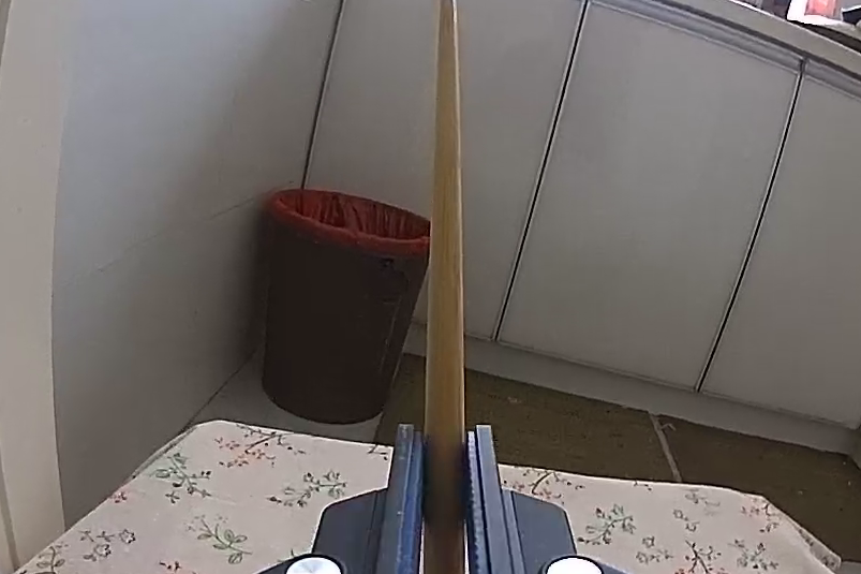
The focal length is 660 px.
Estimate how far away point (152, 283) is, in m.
0.669
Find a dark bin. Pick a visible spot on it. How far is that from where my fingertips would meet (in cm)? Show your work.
Where the fingertips would meet: pixel (447, 459), depth ≈ 13.1 cm
Dark bin: pixel (350, 259), depth ≈ 86.8 cm
Forward = object depth − fingertip depth = 86.8 − 13.1 = 73.7 cm
Right of the fingertips ≈ -13.0 cm
Down from the fingertips ≈ -7.1 cm
Straight-line distance = √(forward² + right² + down²) = √(73.7² + (-13.0)² + (-7.1)²) = 75.2 cm
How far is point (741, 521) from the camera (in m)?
0.458
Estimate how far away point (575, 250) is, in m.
1.130
